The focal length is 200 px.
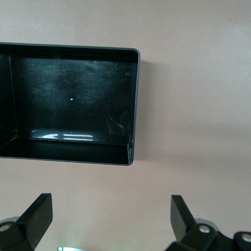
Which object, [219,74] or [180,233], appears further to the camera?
[219,74]

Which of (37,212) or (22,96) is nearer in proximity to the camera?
(37,212)

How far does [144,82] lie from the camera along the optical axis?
495 mm

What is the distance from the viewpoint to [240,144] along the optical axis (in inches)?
20.70

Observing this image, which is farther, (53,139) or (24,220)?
(53,139)

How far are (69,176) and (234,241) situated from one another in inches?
20.68

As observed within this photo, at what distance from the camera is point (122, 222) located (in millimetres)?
601

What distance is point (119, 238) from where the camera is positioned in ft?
2.025

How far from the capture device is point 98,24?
1.528 feet

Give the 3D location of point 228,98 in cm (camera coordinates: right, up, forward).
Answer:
(25.4, 6.7, 49.7)

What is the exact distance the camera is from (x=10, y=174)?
576mm

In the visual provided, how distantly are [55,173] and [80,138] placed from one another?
13.1 centimetres

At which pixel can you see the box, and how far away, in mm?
[58, 102], 517 mm

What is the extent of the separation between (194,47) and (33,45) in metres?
0.351

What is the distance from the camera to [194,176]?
0.554 meters

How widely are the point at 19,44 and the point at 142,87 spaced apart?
0.276m

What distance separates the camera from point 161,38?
468mm

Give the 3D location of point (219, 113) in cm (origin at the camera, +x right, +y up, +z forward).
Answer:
(23.7, 3.0, 50.7)
